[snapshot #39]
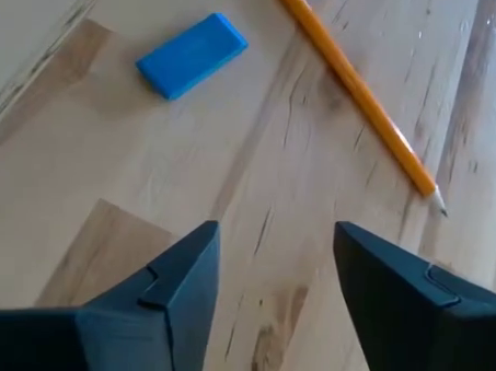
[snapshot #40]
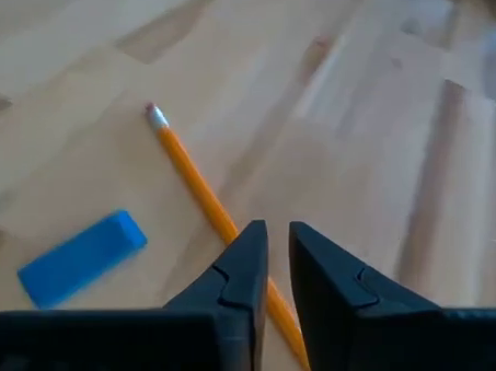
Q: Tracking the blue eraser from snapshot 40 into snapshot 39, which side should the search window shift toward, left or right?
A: Right.
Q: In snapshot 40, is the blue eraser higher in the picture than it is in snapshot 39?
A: No.
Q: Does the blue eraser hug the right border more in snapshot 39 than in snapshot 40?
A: Yes.
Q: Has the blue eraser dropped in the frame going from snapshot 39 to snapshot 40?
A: Yes.
